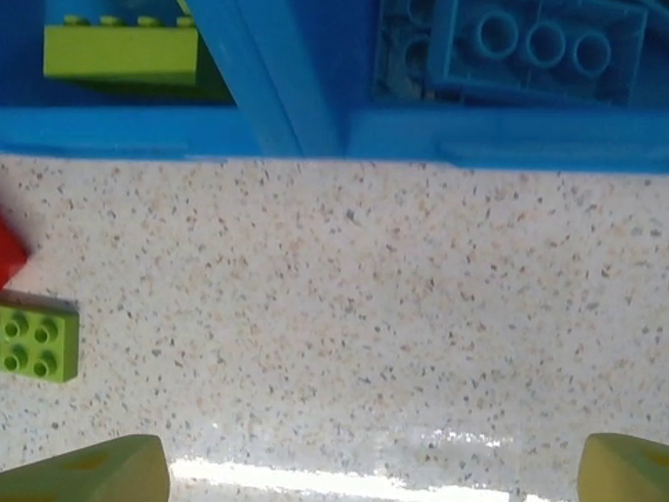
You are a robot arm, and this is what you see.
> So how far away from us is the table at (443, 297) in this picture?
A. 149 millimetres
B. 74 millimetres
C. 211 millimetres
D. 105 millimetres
C
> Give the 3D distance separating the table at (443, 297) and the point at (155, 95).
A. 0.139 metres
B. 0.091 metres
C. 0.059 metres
A
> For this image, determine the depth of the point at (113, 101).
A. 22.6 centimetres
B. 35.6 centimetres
A
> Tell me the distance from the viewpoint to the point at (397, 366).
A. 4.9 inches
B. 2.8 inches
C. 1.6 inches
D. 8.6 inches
D
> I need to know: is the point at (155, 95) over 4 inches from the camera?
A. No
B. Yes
B
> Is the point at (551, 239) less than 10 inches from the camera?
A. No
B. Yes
B
